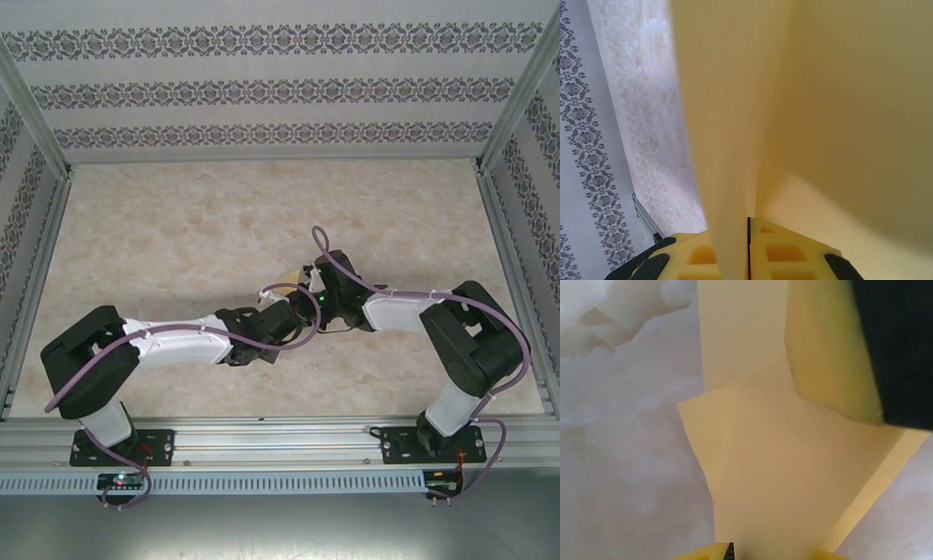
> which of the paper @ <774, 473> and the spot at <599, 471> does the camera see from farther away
The spot at <599, 471> is the farther one.
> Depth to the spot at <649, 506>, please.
It's about 12.2 centimeters away.
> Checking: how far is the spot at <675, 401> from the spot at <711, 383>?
Estimated: 1.6 centimeters.
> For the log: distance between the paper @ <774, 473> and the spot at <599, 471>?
They're about 7.1 centimeters apart.
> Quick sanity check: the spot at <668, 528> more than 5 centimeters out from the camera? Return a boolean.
true
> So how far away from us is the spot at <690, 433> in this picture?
12.3 centimeters.
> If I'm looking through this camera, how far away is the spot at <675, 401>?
12.5 centimeters, roughly.
